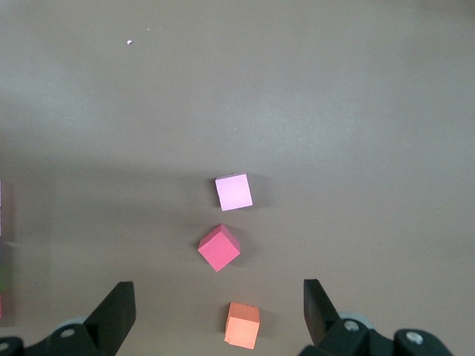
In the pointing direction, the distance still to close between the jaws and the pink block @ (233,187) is 37.9 centimetres.
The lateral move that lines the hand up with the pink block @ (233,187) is 0.3 centimetres to the right.
